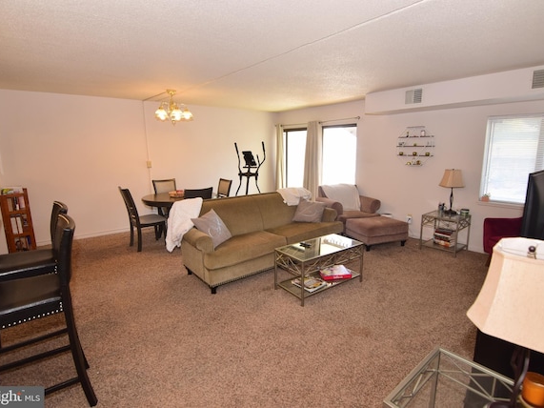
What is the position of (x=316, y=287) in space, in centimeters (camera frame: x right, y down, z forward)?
(45, 84, 293)

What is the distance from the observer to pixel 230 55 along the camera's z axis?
281 centimetres

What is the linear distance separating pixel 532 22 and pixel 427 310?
240 centimetres

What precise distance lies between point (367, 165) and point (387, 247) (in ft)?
5.51

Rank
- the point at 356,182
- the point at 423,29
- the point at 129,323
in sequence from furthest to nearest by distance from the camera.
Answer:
the point at 356,182 → the point at 129,323 → the point at 423,29

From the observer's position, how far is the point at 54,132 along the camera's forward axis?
15.4 feet

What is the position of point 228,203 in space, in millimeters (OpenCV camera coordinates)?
(-554, -5, 3774)

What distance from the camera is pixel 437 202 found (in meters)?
4.52

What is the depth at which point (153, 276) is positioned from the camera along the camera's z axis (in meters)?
3.50

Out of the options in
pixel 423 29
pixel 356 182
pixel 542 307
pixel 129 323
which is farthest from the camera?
pixel 356 182

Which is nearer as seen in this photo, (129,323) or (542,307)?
(542,307)

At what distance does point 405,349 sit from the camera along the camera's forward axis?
7.06ft

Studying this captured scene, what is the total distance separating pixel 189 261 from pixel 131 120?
128 inches

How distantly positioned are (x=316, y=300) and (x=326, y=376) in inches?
38.7

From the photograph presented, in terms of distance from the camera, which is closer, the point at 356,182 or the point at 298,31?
the point at 298,31

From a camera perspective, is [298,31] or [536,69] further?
[536,69]

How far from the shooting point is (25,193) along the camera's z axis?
421cm

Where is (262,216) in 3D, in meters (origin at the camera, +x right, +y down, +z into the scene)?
(-0.12, 0.17, 3.95)

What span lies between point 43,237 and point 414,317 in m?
5.40

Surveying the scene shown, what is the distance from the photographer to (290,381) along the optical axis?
1.88 meters

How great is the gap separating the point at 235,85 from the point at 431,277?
351cm

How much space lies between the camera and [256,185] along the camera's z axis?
6796 millimetres

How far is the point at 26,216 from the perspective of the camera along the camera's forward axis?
430 cm
